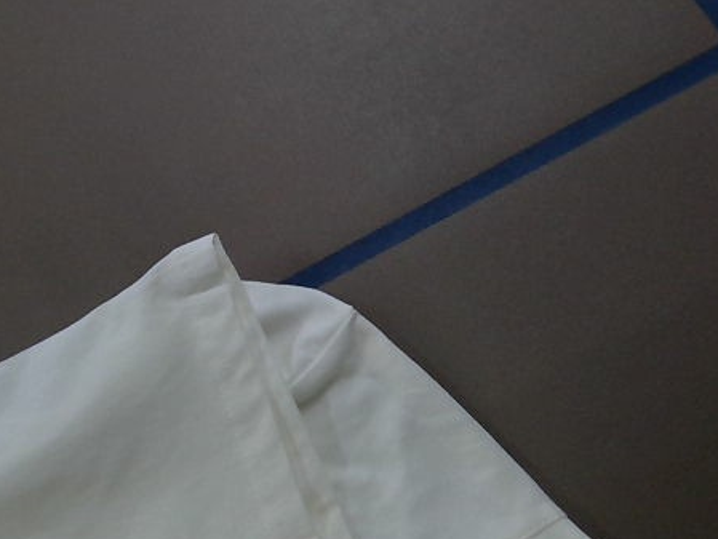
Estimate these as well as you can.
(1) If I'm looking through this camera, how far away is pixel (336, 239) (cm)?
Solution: 31.8 cm
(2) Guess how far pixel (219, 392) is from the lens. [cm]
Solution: 30.1 cm
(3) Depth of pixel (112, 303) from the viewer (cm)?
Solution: 31.3 cm
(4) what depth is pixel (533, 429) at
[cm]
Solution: 28.9 cm
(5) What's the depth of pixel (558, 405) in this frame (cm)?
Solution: 29.1 cm
